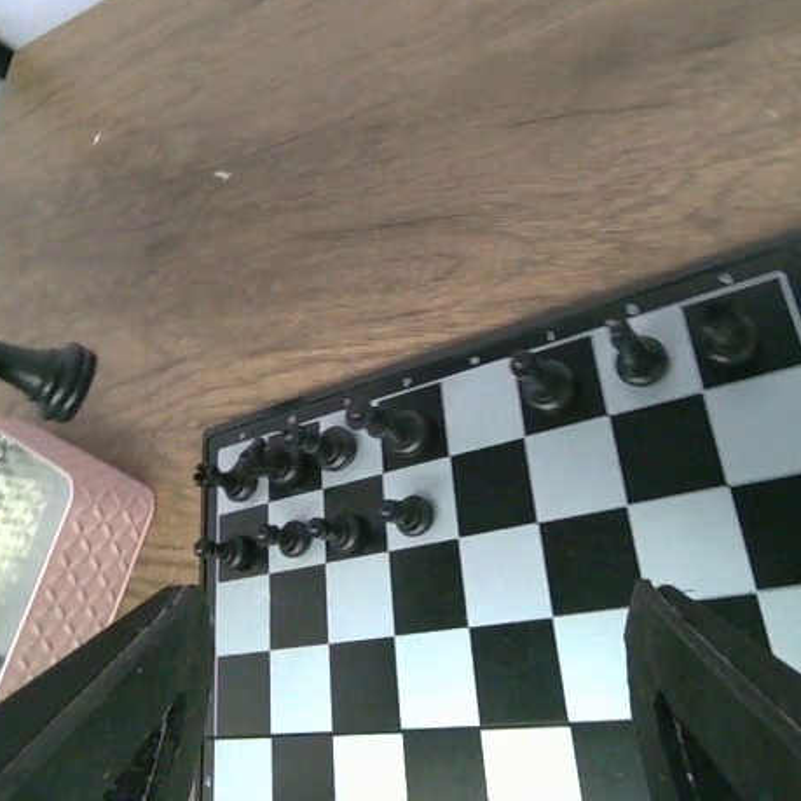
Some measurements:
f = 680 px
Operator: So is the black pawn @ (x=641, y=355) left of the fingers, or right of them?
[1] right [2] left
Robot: [1] right
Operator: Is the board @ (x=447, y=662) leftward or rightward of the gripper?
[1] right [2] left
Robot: [1] right
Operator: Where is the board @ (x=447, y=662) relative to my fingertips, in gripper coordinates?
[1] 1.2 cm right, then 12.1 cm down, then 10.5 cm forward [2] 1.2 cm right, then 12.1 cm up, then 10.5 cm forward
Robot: [1] 1.2 cm right, then 12.1 cm down, then 10.5 cm forward
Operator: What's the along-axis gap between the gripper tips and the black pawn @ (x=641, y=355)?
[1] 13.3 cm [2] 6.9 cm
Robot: [1] 13.3 cm
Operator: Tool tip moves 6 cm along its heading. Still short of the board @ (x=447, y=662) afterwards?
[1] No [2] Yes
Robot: [2] Yes
